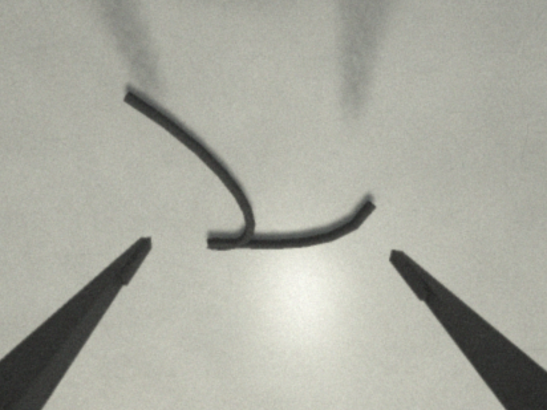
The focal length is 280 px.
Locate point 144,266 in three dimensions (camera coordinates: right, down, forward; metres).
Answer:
(-0.097, 0.045, 0.207)

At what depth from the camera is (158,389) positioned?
259 millimetres

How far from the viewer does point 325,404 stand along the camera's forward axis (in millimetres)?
267

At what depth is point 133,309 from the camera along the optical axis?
223 mm

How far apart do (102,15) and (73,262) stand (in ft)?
0.557

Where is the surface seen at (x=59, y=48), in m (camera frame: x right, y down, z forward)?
(-0.123, -0.090, 0.148)

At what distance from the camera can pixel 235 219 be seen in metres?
0.193

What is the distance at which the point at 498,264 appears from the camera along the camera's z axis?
0.210 metres

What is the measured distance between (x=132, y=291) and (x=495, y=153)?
26.5cm

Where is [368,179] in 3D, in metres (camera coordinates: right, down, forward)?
(0.059, -0.016, 0.183)

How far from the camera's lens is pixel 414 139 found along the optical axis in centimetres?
17.4

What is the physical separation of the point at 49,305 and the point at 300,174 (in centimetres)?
22.7

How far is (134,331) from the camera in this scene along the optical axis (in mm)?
232

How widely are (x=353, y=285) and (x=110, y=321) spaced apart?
0.196 meters

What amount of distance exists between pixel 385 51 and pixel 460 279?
16.5cm

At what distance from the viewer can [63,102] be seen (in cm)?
15.9

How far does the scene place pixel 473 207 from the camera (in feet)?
0.631
